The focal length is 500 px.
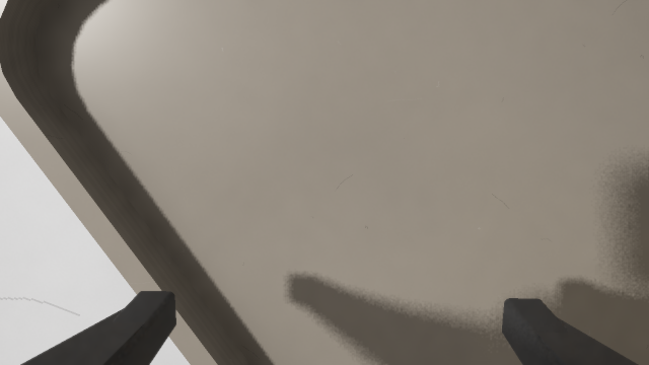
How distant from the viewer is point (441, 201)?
0.164 metres

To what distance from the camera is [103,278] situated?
0.176 meters

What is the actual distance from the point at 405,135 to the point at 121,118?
91 mm

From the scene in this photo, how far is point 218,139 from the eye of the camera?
0.162 meters

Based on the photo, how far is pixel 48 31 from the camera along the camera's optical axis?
0.157 meters

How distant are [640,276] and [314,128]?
0.118 meters

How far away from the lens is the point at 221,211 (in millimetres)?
166

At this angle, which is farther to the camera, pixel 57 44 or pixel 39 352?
pixel 39 352

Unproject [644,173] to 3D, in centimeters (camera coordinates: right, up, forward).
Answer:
(10.2, 0.3, 16.0)

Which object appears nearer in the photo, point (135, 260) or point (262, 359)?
point (135, 260)

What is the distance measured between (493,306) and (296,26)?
0.112m

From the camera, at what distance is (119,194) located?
0.163 m

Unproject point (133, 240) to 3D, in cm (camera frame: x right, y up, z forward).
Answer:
(-5.9, -1.8, 15.5)

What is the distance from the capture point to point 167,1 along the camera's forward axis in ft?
0.505

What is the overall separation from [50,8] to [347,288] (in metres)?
0.129

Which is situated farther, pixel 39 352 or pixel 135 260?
pixel 39 352

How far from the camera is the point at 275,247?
16.8 cm
